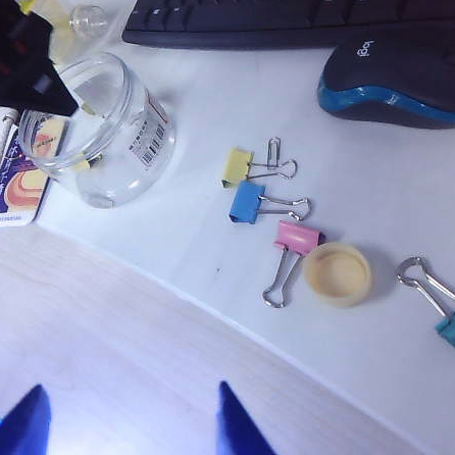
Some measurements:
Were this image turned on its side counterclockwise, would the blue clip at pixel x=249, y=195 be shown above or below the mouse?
Below.
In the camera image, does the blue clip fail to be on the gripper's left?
Yes.
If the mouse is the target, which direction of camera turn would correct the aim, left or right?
Right.
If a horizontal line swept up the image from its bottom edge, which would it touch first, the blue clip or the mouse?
The blue clip.
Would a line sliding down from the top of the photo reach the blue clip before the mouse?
No.
